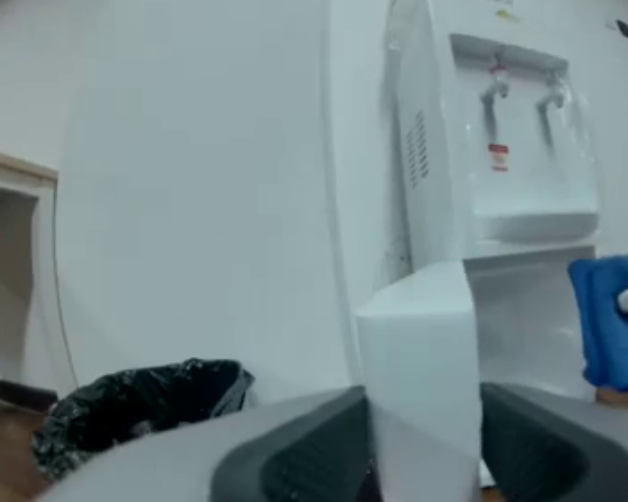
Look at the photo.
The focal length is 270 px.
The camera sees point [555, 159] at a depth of 0.31 m.
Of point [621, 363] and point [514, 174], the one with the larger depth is point [514, 174].
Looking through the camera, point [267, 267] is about 0.38 m away.
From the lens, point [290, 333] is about 0.38 m away.
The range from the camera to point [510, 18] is 0.29 m.
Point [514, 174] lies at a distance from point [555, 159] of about 0.10 m.
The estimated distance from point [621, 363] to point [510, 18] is 0.54 m.
